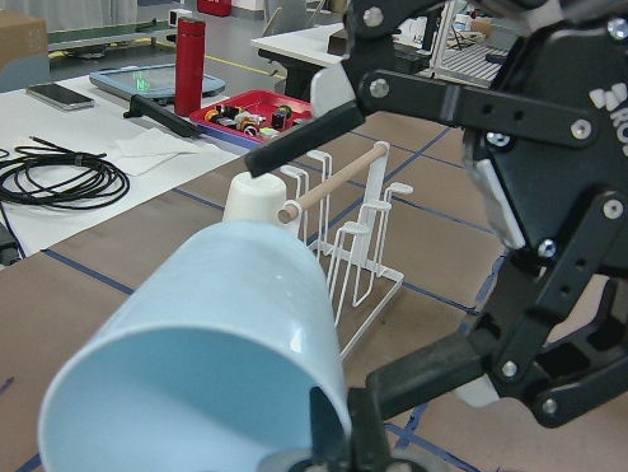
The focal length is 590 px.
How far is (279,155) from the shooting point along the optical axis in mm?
175

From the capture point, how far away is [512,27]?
0.176m

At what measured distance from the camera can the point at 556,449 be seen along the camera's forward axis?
0.573 m

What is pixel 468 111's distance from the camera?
165 mm

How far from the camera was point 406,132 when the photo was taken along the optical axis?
1.309m

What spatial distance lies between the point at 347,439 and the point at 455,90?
97mm

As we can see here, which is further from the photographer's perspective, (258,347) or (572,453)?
(572,453)

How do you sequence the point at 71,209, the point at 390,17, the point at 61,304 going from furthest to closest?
1. the point at 71,209
2. the point at 61,304
3. the point at 390,17

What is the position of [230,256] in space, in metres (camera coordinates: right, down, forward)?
(-0.024, 0.006, 0.169)

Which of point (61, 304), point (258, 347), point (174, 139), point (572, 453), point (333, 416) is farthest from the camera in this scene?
point (174, 139)

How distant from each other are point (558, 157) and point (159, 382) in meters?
0.132

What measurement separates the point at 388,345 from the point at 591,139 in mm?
520

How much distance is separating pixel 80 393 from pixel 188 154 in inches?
43.05

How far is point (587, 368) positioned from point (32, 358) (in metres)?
0.519

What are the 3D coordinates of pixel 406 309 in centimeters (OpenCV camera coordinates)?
(11.3, 9.0, 73.0)

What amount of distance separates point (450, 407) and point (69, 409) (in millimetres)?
509

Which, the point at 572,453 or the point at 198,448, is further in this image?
the point at 572,453

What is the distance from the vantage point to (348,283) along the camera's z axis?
0.758 meters

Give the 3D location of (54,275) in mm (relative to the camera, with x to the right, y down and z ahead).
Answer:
(-299, 45, 678)

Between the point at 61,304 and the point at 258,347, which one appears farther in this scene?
the point at 61,304

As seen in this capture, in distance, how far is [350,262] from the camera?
29.32 inches

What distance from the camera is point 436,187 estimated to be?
42.01 inches

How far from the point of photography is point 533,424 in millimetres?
598
